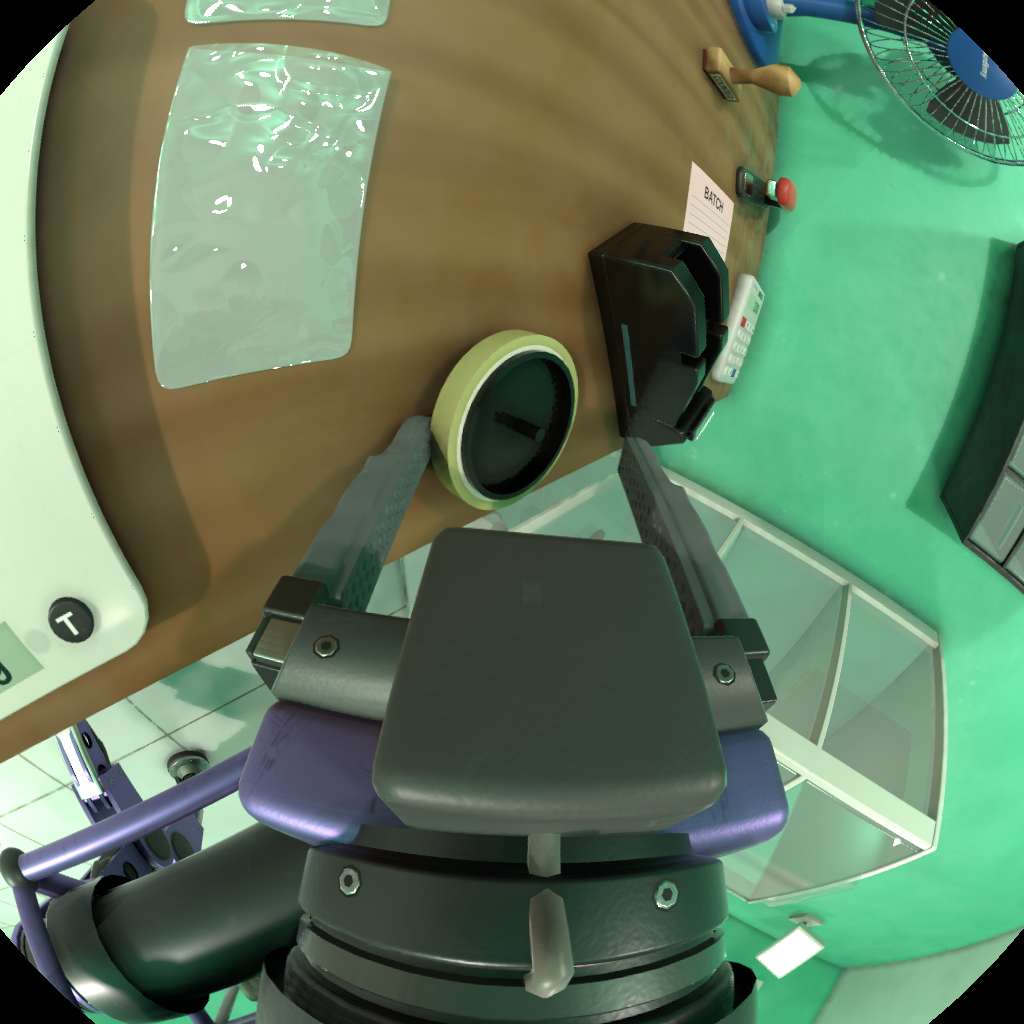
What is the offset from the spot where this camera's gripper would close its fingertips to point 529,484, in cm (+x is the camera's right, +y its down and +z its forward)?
(0.2, 1.5, 3.3)

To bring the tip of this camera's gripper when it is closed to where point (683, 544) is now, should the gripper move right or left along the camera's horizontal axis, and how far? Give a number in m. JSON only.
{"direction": "right", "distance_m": 0.042}

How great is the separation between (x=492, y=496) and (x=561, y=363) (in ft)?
0.23

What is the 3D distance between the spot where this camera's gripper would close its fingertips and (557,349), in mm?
47

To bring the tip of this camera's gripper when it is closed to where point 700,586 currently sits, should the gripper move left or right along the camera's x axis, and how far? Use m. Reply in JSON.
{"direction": "right", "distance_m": 0.041}

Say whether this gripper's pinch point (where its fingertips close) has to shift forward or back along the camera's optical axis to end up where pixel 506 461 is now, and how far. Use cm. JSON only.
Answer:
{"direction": "forward", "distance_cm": 2.1}

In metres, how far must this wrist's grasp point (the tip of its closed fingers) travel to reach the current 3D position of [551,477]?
0.10

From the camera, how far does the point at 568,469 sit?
0.28 metres

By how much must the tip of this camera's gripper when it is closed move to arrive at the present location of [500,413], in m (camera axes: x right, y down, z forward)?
(-0.012, -0.013, 0.001)

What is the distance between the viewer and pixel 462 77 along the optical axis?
85 mm

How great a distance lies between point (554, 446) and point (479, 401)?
0.07 metres

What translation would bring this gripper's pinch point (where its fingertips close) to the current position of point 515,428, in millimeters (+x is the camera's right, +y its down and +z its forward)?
(-5, -8, 11)

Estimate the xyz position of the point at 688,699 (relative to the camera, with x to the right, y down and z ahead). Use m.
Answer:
(0.017, 0.018, 0.032)

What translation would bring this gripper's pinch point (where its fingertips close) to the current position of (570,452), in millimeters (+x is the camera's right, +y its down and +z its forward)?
(34, -12, 105)

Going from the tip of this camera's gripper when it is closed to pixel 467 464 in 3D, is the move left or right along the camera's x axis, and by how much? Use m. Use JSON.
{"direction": "left", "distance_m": 0.025}

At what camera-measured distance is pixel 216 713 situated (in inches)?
19.96

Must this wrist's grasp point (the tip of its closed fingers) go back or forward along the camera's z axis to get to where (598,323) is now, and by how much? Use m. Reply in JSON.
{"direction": "forward", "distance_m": 0.057}

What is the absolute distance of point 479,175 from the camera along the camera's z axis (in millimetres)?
119

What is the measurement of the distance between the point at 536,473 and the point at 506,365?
2.70 inches

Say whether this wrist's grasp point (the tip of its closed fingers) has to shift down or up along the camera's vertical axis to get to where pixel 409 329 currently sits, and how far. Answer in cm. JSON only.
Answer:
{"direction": "up", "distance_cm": 4.2}
